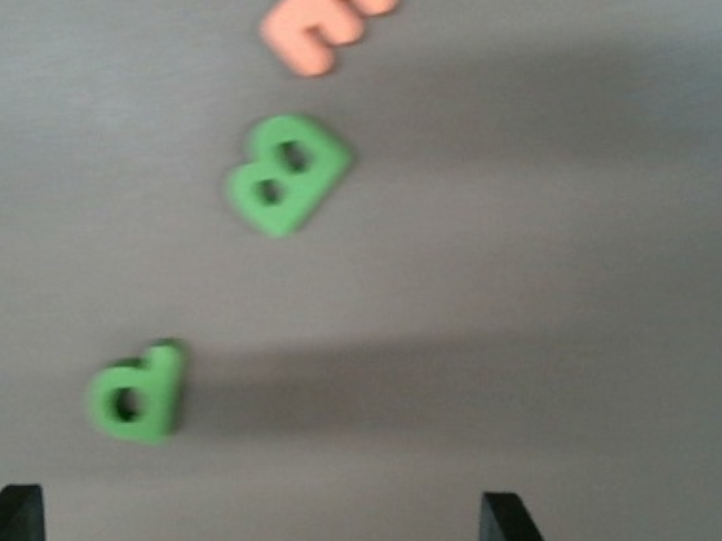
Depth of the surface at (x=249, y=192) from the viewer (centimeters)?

20.8 cm

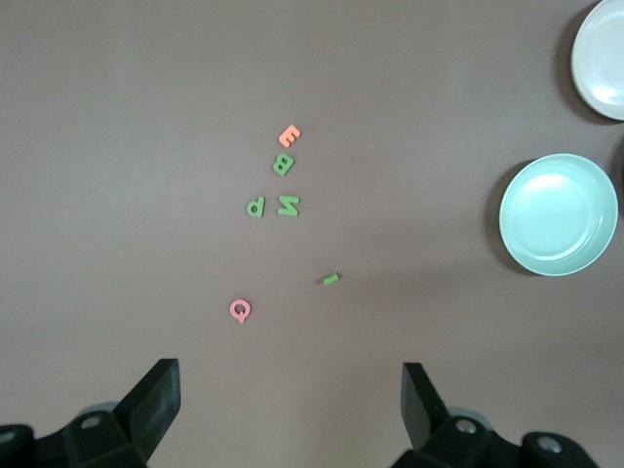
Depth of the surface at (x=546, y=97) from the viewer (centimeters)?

61.6 cm

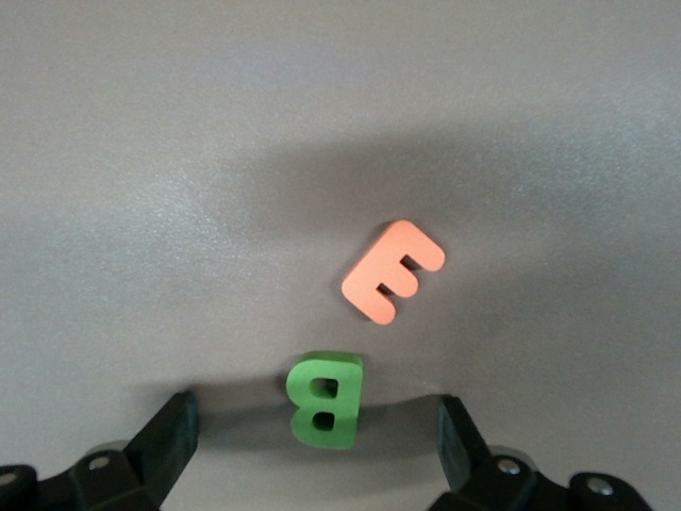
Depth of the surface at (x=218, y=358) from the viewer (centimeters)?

14.7 cm

